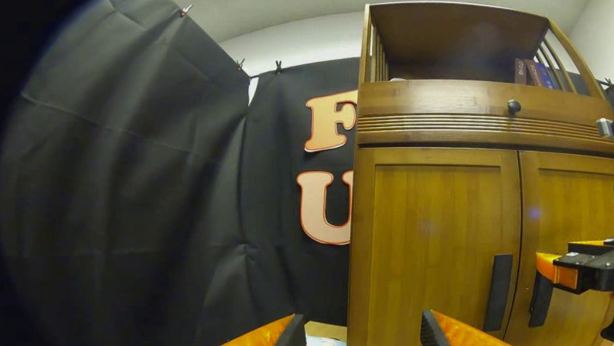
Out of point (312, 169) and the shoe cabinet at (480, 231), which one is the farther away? point (312, 169)
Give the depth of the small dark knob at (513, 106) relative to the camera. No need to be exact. 30cm
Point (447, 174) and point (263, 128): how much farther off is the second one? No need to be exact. 83cm
